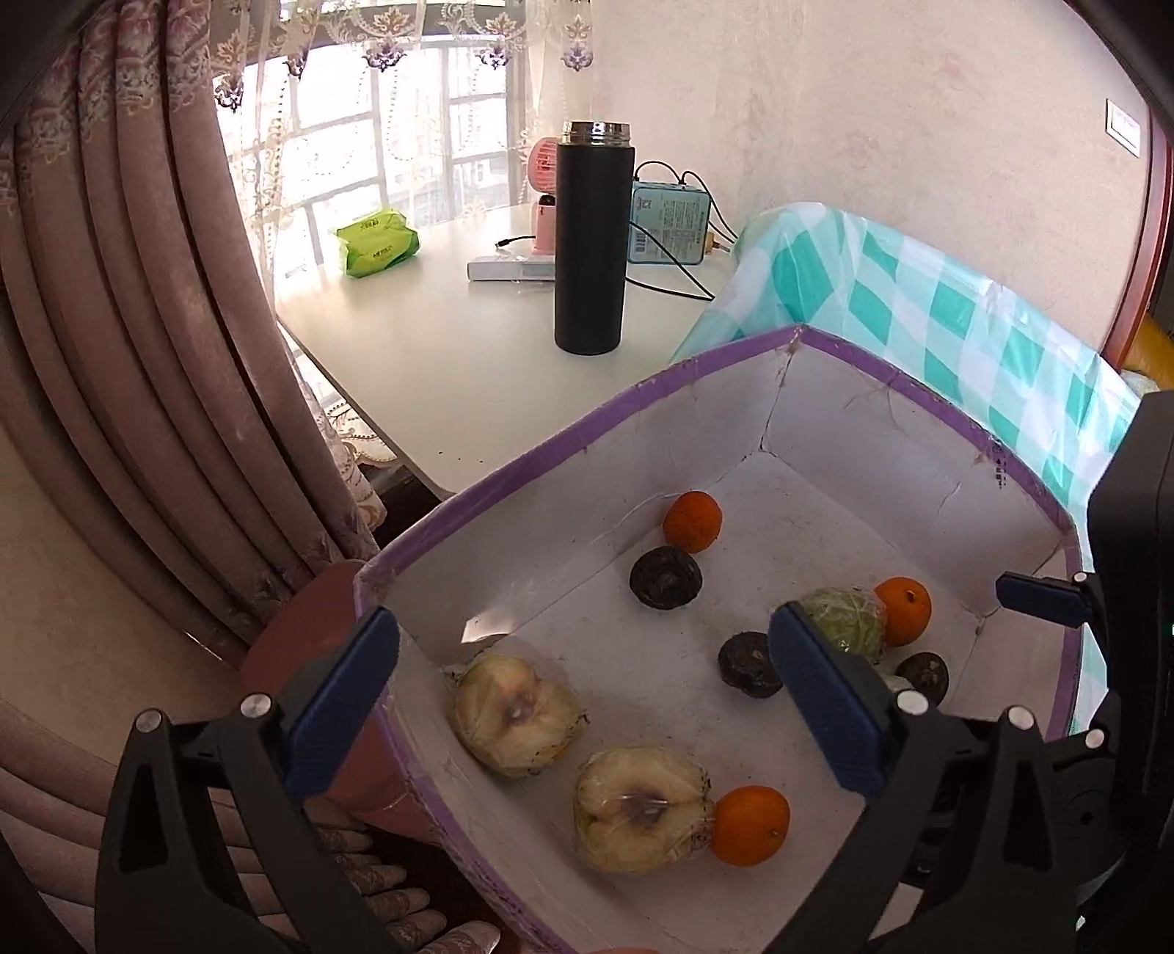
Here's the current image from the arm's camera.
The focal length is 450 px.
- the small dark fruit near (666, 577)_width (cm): 4.0
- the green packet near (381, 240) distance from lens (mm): 598
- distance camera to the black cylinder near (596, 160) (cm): 29.3
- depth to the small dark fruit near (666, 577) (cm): 25.4
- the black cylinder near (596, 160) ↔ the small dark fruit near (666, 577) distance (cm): 31.5
